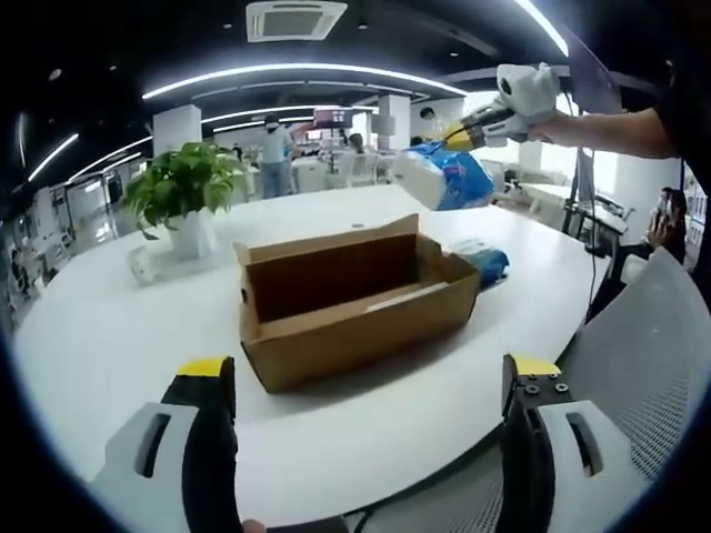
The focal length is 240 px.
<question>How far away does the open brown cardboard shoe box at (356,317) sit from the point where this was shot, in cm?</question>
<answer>21.5 cm</answer>
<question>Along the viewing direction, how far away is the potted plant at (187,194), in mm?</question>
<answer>421 mm</answer>
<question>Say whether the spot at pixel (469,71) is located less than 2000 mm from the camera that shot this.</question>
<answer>No</answer>
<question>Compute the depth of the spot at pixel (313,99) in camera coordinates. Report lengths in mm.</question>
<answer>5347 mm</answer>
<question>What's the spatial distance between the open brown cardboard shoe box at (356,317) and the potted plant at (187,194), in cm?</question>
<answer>50.0 cm</answer>
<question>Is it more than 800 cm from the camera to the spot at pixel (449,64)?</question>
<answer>No</answer>
